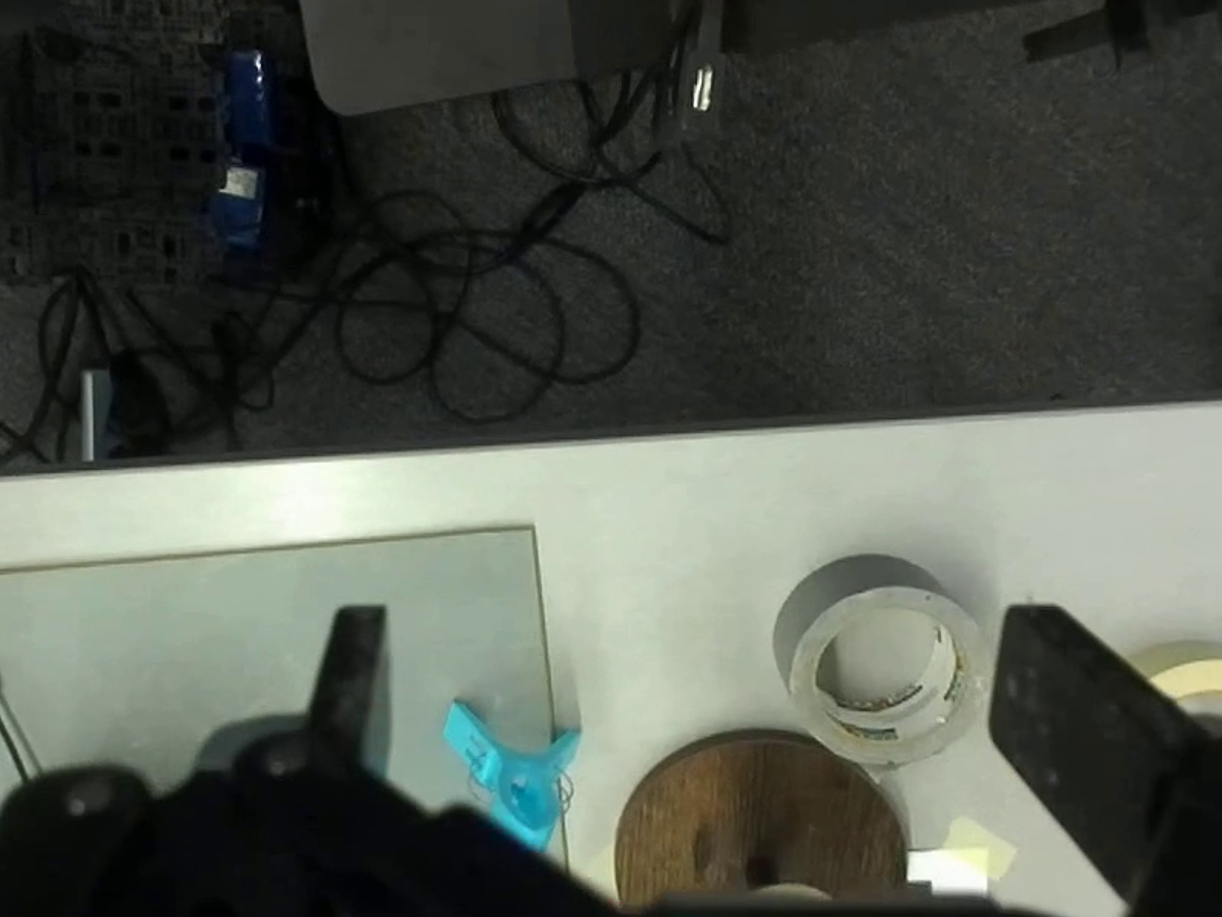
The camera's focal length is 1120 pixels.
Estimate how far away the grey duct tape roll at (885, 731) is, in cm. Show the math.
Physical size ≈ 11.3 cm
Edge pixels: (842, 560), (924, 755)
Size in pixels = √((924 - 842)² + (755 - 560)²) = 212 px
Distance from the camera = focal length · physical size / size in pixels = 1120 · 11.3 / 212 = 59.7 cm
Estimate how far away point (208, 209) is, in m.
0.934
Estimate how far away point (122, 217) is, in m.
0.943
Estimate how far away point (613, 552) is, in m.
0.646
